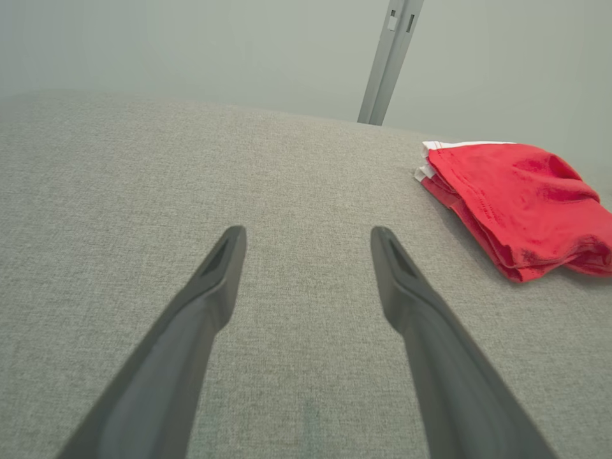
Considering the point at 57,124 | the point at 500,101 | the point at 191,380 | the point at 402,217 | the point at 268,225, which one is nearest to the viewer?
the point at 191,380

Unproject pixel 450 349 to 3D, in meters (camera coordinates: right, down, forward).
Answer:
(0.030, 0.025, 0.065)

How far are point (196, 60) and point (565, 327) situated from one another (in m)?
0.772

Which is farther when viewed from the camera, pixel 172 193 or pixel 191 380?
pixel 172 193

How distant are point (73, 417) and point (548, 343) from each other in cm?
27.8

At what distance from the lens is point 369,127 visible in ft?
1.476

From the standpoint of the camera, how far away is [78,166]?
0.839 feet

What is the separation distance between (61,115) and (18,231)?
0.657ft

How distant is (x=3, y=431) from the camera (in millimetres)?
128

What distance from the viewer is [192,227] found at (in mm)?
224

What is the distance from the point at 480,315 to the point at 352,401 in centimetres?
11.1

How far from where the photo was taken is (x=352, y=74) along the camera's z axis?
0.715 metres

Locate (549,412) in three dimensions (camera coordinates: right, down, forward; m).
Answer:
(0.141, 0.106, 0.179)

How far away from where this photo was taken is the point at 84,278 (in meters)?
0.181

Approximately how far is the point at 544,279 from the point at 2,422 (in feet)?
1.147

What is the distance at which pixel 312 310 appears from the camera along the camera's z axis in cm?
19.4

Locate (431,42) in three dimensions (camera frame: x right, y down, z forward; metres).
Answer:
(0.289, -0.429, 0.691)

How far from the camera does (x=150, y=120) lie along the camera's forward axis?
34.2 centimetres

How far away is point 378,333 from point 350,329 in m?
0.017

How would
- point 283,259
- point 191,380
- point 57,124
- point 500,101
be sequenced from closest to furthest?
point 191,380, point 283,259, point 57,124, point 500,101

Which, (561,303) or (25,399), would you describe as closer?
(25,399)

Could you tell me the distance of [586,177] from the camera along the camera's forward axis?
1.480ft

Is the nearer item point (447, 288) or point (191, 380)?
point (191, 380)
